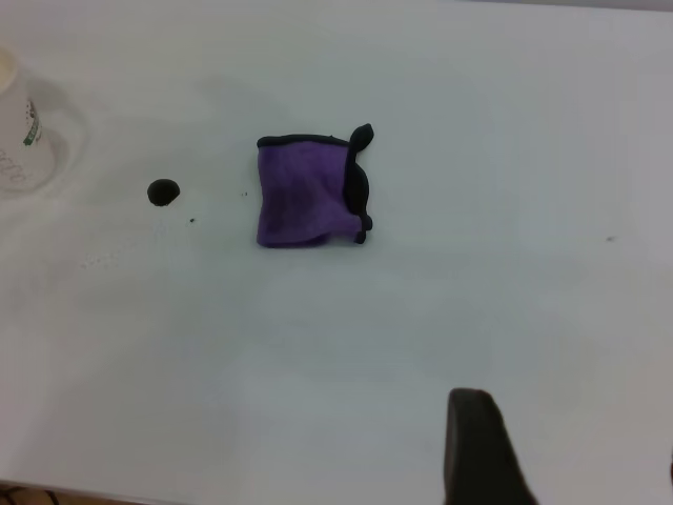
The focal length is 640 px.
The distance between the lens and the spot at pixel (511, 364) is 49.4 cm.
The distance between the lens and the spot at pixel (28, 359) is 52.0 cm.
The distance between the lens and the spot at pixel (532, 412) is 47.4 cm.
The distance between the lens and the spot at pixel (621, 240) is 54.5 cm.
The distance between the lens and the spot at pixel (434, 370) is 49.5 cm.
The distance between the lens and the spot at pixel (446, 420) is 11.1 cm.
